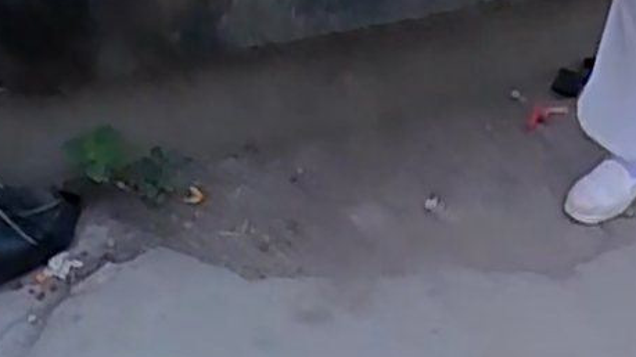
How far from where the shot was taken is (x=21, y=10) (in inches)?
55.20

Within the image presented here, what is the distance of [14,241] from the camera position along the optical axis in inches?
59.24

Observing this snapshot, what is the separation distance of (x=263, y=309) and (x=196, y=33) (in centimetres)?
46.4

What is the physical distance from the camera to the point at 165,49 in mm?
1550

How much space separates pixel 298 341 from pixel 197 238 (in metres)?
0.251

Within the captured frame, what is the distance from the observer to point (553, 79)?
1.859 m

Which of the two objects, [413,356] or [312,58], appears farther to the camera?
[312,58]

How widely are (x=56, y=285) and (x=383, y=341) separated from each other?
0.539 m

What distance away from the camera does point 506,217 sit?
5.483 feet

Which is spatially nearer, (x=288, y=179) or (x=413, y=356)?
(x=413, y=356)

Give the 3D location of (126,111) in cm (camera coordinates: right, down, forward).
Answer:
(-32.7, -11.5, 162.3)

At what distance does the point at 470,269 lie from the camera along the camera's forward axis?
160.7 centimetres

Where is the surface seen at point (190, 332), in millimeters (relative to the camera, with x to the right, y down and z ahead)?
(-202, 245, 1500)

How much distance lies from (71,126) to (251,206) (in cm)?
33.5

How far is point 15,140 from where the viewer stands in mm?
1542

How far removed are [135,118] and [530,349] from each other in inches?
30.29

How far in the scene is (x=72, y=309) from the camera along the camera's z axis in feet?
4.979

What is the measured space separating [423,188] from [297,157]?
0.241m

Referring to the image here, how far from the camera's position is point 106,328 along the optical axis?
1493mm

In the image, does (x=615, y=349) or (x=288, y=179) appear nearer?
(x=615, y=349)

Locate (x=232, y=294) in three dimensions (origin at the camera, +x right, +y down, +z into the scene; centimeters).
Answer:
(-14.1, 19.0, 155.4)
